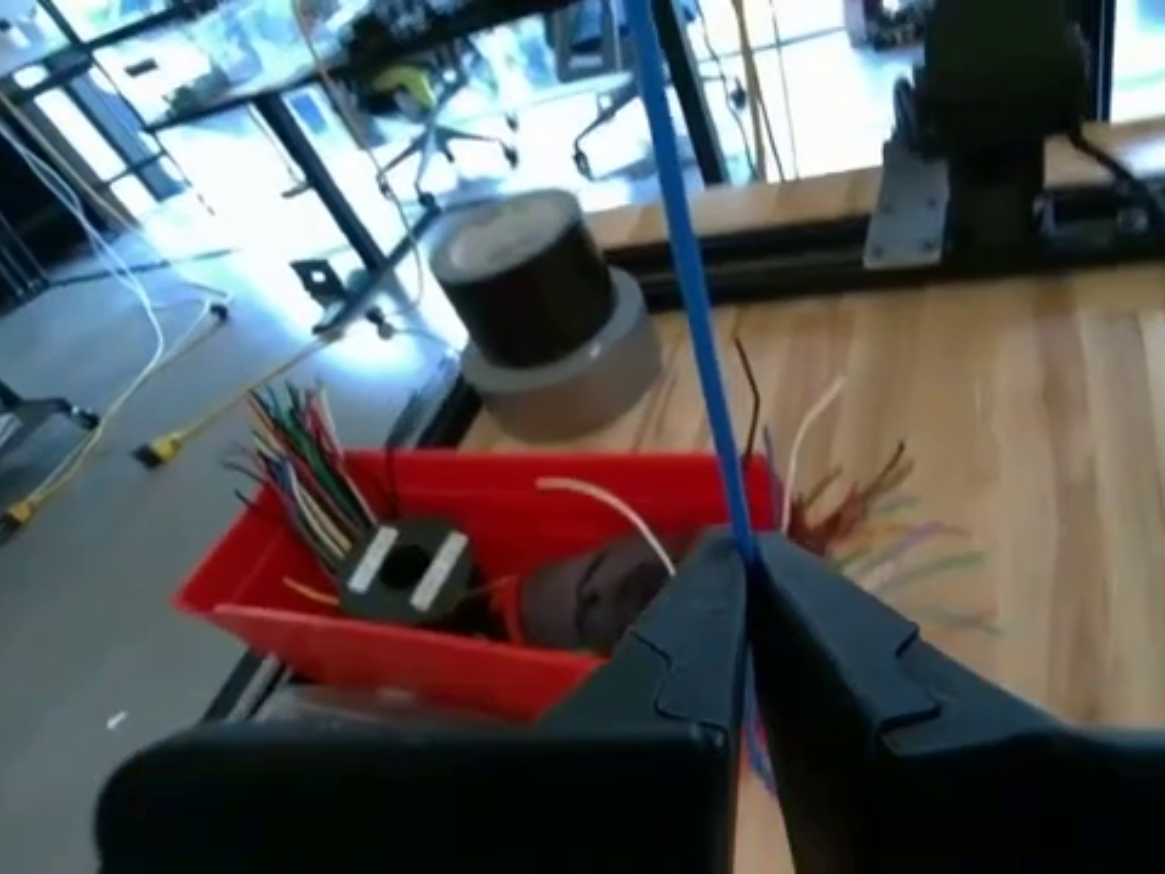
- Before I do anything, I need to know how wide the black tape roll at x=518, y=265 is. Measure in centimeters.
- The black tape roll at x=518, y=265: about 9.2 centimeters.
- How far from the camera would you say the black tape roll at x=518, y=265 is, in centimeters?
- About 44.4 centimeters from the camera.
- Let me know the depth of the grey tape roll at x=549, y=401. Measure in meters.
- 0.485 meters from the camera.
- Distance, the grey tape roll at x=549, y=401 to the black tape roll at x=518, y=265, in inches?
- About 3.4 inches apart.
